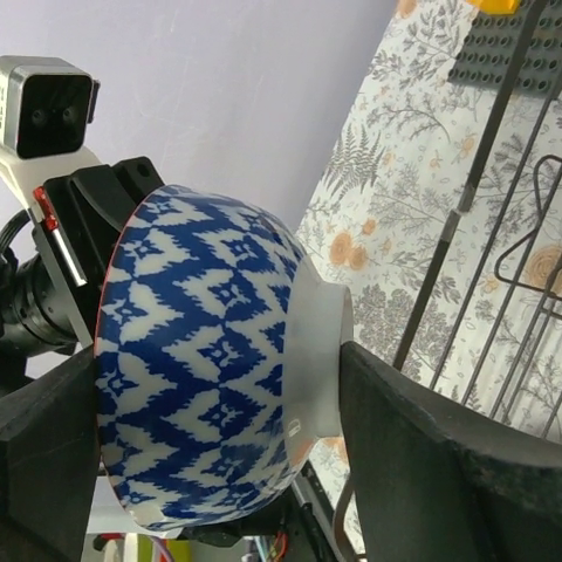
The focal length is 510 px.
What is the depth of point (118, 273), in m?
0.13
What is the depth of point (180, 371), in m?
0.12
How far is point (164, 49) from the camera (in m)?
0.64
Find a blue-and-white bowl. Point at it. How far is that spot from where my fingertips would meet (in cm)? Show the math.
Where the fingertips would meet: at (224, 349), depth ≈ 14.9 cm
Blue-and-white bowl: at (224, 330), depth ≈ 12.3 cm
Ahead = object depth - fingertip depth = 12.3 - 14.9 = -2.6 cm
Right of the fingertips ≈ 0.0 cm
Down from the fingertips ≈ -0.8 cm
Distance = √(ahead² + right² + down²) = √((-2.6)² + 0.0² + (-0.8)²) = 2.7 cm
